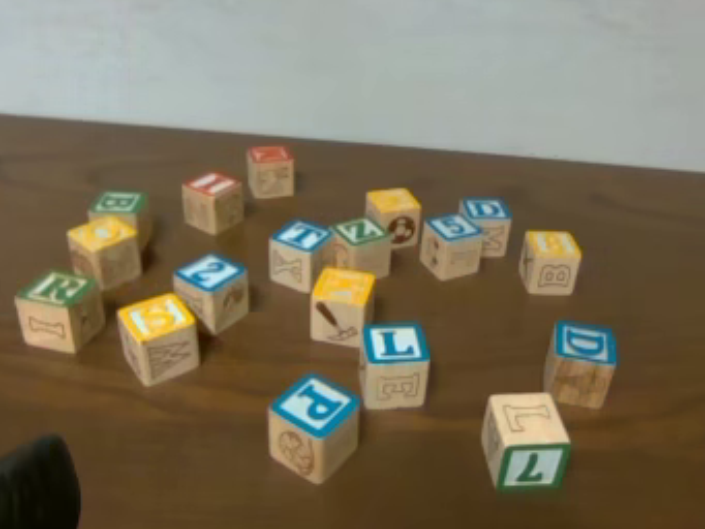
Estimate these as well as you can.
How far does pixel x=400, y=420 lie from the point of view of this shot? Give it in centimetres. It's about 33.1 cm away.
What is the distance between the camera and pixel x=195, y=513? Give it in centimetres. 28.5 cm or so.
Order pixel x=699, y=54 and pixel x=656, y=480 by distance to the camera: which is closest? Pixel x=656, y=480, it seems.
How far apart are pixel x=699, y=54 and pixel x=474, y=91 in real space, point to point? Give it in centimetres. Roughly 19.4 cm in a straight line.
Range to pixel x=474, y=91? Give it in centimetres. About 58.5 cm from the camera.
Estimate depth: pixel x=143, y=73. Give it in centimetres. I'd say 60.6 cm.
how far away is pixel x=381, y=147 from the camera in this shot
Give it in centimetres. Pixel x=381, y=147 sits about 61.8 cm away.
